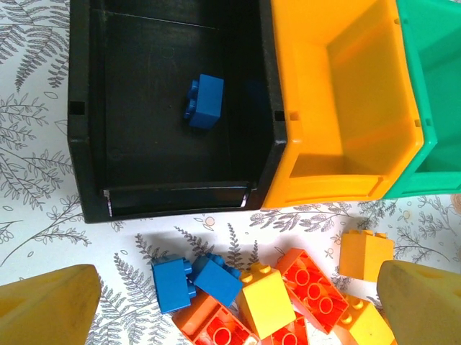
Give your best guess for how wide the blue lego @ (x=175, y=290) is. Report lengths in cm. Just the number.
2.2

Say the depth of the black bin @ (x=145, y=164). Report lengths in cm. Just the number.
21.6

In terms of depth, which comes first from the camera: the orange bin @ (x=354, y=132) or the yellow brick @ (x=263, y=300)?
yellow brick

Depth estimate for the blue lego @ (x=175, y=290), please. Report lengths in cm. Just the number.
18.1

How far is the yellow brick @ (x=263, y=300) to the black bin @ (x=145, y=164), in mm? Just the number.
133

